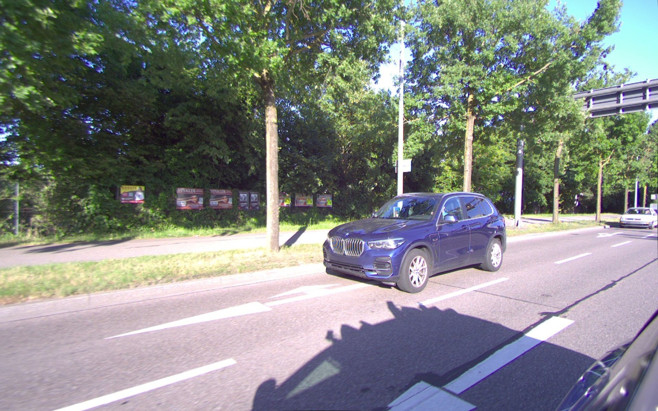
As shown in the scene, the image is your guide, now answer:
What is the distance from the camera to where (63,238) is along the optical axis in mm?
10035

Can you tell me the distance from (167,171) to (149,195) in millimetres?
1712

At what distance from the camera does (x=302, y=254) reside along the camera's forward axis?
8.50 meters

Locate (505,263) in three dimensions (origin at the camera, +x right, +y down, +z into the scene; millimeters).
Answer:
(4456, 1479, 8375)

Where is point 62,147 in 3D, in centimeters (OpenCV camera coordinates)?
(-810, -162, 1049)

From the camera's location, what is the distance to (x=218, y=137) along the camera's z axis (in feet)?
42.8

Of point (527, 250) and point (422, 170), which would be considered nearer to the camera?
point (527, 250)

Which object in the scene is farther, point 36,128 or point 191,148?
point 191,148

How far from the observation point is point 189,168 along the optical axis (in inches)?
566

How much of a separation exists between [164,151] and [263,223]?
546cm

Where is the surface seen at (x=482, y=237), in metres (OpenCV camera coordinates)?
(3.36, 0.73, 7.23)

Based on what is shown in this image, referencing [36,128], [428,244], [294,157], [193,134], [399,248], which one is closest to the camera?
[399,248]

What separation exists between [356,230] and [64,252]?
7337mm

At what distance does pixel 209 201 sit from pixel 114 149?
408 centimetres

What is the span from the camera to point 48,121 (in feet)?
39.6

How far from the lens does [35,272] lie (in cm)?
631

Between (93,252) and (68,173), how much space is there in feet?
12.7

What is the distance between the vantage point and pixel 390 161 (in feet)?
47.4

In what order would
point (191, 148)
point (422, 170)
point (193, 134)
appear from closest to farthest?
point (193, 134) → point (191, 148) → point (422, 170)

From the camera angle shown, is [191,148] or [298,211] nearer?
[191,148]

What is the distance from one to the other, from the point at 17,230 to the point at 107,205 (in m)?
2.35

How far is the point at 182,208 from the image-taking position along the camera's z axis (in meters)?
14.0

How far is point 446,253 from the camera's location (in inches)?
248
